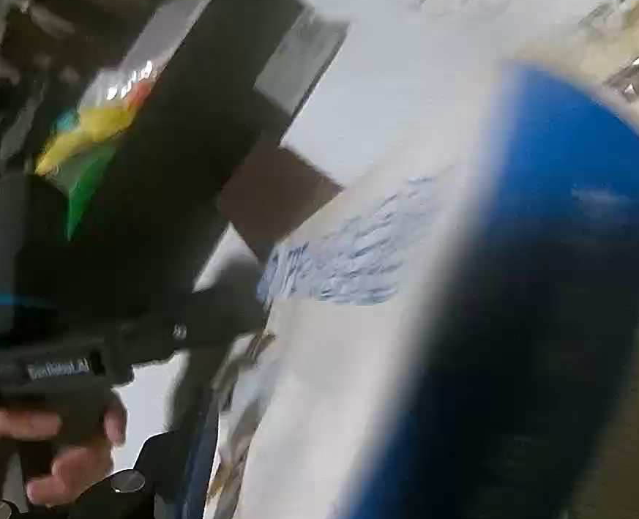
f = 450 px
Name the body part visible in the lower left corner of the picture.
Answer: A human hand
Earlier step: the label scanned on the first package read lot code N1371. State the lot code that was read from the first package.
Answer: The lot code read from the first package was N1371.
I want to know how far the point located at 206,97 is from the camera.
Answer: 32.3 cm.
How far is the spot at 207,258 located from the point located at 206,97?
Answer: 13.8 cm.
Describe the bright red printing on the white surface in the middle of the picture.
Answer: The printing on the white surface in the middle is blue, not red.
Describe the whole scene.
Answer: A large, blurry blue and white object with blue printing fills much of the view, with its right side in dark shadow. On the left, a hand is near a black gripper-like device, and a colorful shiny item with yellow and green parts sits against a dark area. White and brown surfaces show in the background.
